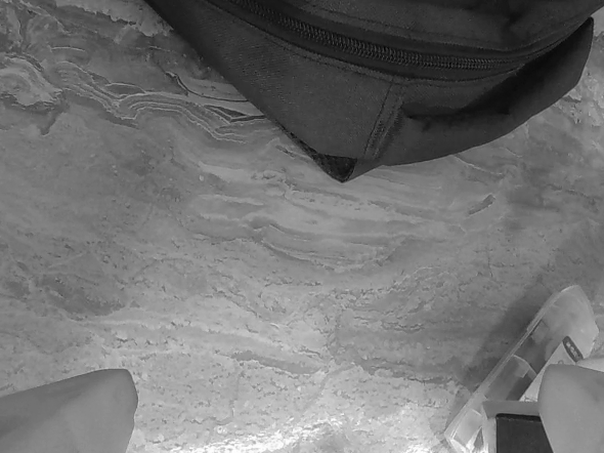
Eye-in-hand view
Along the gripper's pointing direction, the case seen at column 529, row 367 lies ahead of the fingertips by twelve centimetres.
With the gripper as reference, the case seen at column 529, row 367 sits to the right.
